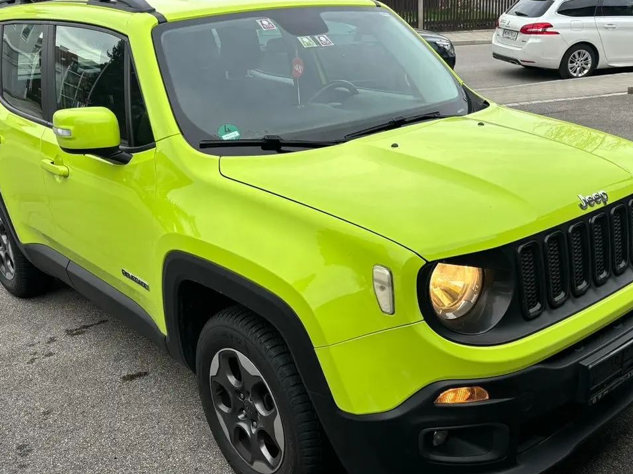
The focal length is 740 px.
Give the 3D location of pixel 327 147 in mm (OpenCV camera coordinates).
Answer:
(45, -357, 2956)

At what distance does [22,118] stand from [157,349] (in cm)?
150

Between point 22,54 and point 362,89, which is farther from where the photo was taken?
point 22,54

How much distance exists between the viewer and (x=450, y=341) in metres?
2.21

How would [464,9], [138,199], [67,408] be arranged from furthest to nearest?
[464,9] > [67,408] > [138,199]

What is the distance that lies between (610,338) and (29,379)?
3.06 m

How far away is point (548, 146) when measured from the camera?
2.95m

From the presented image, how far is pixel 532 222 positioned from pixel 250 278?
96 centimetres

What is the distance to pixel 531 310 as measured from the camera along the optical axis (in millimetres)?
2340

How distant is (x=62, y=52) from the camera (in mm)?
3887

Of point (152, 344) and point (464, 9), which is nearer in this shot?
point (152, 344)

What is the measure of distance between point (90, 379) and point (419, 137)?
227 centimetres

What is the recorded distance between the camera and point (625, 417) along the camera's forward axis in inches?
129

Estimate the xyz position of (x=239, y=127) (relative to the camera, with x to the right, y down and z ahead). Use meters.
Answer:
(-0.31, -0.45, 3.06)

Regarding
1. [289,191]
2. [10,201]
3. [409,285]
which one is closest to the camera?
[409,285]

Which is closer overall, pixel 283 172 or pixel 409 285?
pixel 409 285

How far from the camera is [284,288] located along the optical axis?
2.41 meters

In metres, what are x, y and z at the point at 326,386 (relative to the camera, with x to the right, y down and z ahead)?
(0.03, 0.48, 2.36)

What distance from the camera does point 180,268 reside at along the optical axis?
9.54 feet

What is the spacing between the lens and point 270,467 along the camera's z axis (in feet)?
9.37

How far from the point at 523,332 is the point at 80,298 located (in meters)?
3.67

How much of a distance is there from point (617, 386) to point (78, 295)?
3.82m

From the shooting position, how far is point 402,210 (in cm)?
237
